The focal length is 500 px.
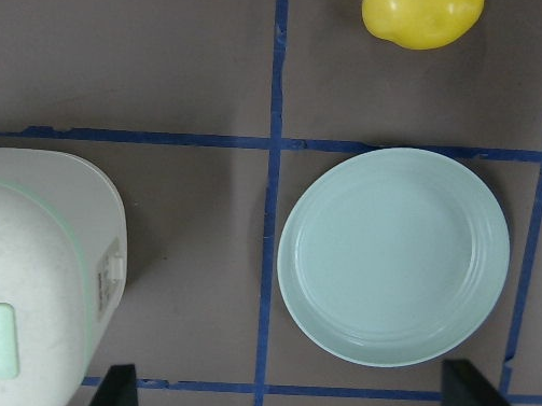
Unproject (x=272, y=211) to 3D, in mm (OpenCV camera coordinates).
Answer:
(1, 8, 447)

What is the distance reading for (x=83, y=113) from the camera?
418 millimetres

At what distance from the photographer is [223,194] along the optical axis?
440 millimetres

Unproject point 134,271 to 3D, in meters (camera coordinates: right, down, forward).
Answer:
(-0.126, 0.063, 0.456)

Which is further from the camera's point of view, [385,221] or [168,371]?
[168,371]

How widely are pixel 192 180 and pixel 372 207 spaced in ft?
0.52

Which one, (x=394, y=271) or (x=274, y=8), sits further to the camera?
(x=394, y=271)

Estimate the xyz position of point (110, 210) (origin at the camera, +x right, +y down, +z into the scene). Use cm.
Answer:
(-12.3, 0.6, 37.7)

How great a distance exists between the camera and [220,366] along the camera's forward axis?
48.3 centimetres

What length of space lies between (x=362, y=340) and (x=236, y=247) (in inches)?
5.73

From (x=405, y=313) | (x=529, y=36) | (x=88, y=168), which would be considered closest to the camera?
(x=88, y=168)

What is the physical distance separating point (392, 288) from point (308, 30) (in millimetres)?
240

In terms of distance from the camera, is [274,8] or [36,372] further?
[274,8]

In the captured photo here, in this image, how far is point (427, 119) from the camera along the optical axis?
43.1cm

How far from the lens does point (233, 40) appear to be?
16.04 inches

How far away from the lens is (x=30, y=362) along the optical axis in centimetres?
27.4

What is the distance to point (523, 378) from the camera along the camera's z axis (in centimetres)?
50.0

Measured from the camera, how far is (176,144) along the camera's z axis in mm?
427

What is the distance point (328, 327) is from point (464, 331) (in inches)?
4.90

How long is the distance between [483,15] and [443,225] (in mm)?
180

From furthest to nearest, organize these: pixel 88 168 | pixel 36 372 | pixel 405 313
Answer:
pixel 405 313 > pixel 88 168 > pixel 36 372

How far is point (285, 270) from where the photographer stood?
0.44 m

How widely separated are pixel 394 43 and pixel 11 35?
313 millimetres
